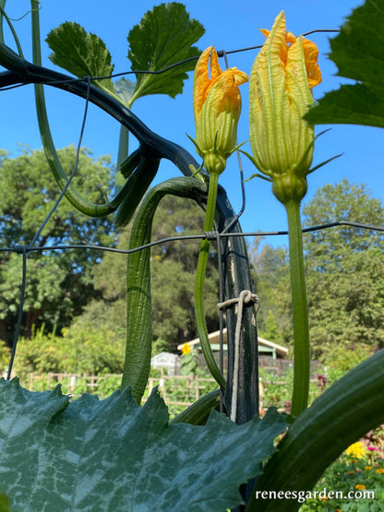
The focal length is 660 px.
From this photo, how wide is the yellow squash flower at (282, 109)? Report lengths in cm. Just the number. 3.8
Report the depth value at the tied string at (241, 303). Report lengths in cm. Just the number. 45.9
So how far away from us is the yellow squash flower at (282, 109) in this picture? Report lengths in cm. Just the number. 45.1
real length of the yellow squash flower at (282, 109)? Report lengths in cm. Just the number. 13.0
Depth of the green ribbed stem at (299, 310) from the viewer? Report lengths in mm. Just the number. 448
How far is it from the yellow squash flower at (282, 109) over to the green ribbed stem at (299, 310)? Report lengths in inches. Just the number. 5.4
